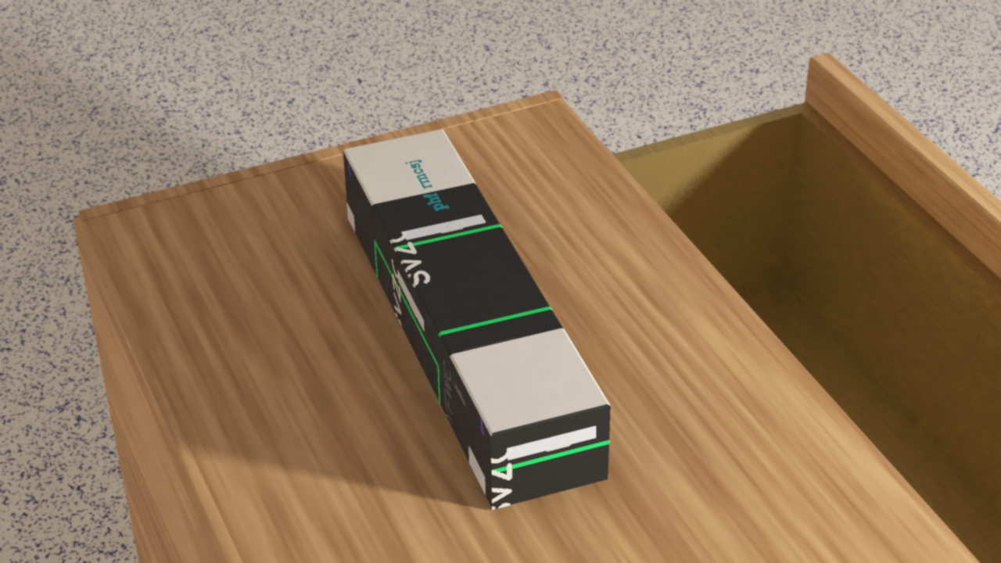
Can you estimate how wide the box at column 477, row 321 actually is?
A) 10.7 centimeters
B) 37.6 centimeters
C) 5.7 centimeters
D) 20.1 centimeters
C
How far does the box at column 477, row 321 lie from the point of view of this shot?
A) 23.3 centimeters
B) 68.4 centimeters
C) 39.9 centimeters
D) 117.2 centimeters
B
